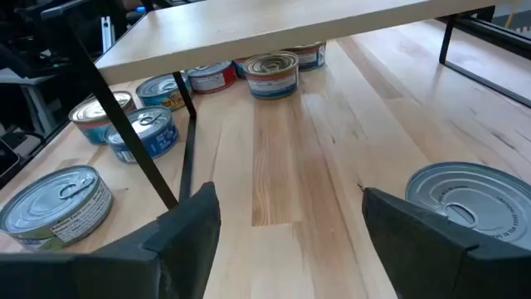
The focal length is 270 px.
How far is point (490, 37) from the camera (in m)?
0.470
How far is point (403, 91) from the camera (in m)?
0.387
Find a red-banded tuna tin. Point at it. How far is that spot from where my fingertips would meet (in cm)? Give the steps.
Where the fingertips would meet: at (295, 196), depth ≈ 10.9 cm
Red-banded tuna tin: at (271, 71), depth ≈ 41.5 cm
Ahead = object depth − fingertip depth = 41.5 − 10.9 = 30.6 cm
Right of the fingertips ≈ -0.6 cm
Down from the fingertips ≈ -14.1 cm
Distance = √(ahead² + right² + down²) = √(30.6² + (-0.6)² + (-14.1)²) = 33.7 cm
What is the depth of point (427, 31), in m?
0.565
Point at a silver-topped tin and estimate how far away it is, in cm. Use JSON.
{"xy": [463, 190], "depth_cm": 23.0}
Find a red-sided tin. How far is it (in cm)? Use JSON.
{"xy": [212, 78], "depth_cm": 47.3}
